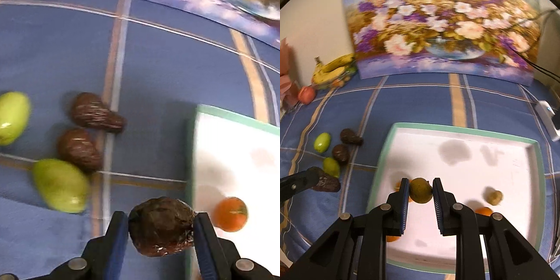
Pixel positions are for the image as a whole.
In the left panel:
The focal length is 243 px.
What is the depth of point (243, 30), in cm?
39.3
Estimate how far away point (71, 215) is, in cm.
19.6
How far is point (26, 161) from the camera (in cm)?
19.7
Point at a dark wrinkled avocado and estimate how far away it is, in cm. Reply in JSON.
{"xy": [163, 226], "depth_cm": 11.7}
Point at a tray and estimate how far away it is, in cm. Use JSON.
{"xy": [265, 133], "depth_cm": 29.4}
